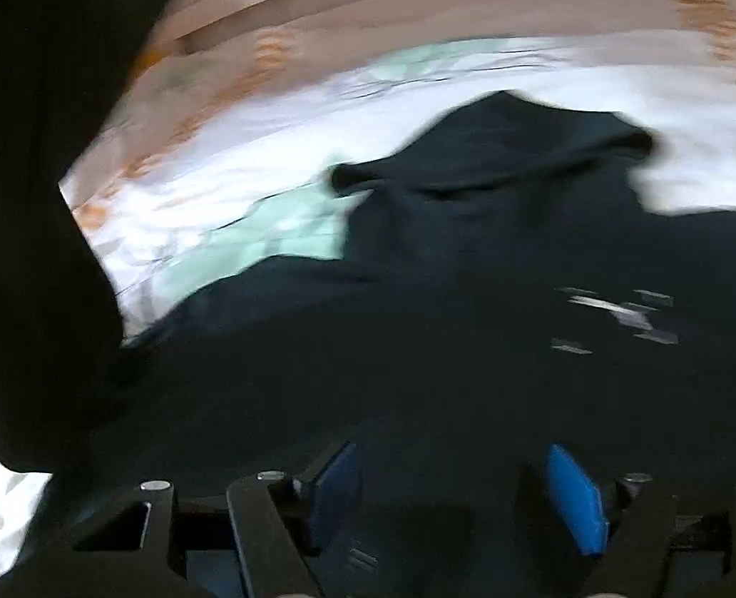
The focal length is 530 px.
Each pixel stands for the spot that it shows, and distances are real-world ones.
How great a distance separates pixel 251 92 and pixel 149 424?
0.786 meters

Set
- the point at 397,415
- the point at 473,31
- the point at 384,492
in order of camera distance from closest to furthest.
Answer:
1. the point at 384,492
2. the point at 397,415
3. the point at 473,31

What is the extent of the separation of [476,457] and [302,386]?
9.7 cm

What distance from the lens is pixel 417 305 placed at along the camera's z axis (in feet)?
0.906

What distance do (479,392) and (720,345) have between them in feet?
0.335

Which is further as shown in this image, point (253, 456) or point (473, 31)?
point (473, 31)

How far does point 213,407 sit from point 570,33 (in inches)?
25.04

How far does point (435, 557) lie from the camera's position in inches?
6.28

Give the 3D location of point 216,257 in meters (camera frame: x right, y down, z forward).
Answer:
(-0.126, -0.035, 0.428)

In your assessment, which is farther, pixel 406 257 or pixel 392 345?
pixel 406 257

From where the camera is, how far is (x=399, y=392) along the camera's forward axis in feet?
0.748

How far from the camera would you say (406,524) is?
0.173 m

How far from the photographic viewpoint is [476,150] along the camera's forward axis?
37.7 cm

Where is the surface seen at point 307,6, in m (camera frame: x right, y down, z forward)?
(-0.160, -0.659, 1.073)

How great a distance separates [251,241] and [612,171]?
0.282 meters

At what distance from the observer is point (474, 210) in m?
0.308

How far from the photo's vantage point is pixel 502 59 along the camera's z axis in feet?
1.885

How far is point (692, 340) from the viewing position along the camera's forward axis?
0.186m

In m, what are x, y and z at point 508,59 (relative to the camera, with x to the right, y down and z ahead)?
(0.157, -0.288, 0.573)

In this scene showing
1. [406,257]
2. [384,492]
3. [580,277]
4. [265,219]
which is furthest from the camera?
[265,219]

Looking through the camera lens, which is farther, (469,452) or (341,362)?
(341,362)

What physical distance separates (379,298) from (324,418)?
8.6 cm

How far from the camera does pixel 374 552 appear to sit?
0.169 m
